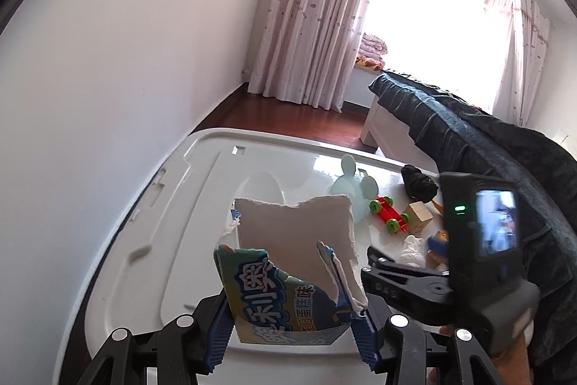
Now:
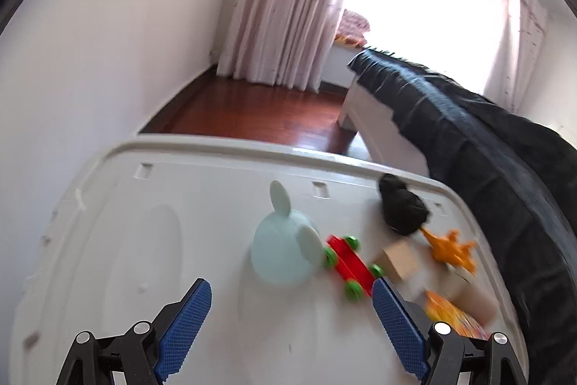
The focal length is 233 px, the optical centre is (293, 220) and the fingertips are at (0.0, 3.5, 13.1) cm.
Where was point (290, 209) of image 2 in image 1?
[355, 170]
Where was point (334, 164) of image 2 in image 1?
[369, 159]
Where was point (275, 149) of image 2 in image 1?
[328, 146]
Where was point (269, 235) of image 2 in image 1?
[343, 184]
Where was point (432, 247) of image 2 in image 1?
[441, 214]
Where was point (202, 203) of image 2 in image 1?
[288, 173]
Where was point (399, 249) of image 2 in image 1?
[418, 205]
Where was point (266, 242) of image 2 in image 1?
[341, 189]
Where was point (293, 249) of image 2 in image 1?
[358, 194]
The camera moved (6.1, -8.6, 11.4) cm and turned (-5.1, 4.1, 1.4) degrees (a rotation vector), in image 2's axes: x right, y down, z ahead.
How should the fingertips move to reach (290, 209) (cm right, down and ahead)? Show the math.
Match in image 1: (355, 170)
Lens distortion: too large to triangulate
Estimated depth: about 17.7 cm
Right of the camera = (x - centre x) * depth / focal length = (290 - 293) * 17.7 / 233 = -0.2 cm
Down from the camera = (y - centre y) * depth / focal length = (209 - 220) * 17.7 / 233 = -0.8 cm
Offset = (right, down, depth) - fingertips = (-0.2, -0.8, 17.7) - (0.0, 3.5, 13.1) = (-0.2, -4.3, 4.6) cm
Between the fingers? no
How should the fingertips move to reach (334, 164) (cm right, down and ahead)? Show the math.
Match in image 1: (369, 159)
Lens distortion: too large to triangulate
Estimated depth: about 32.9 cm
Right of the camera: about 6.0 cm
Down from the camera: about -8.3 cm
Offset = (right, down, depth) - fingertips = (6.0, -8.3, 32.9) - (0.0, 3.5, 13.1) = (6.0, -11.8, 19.8) cm
Between the fingers? no
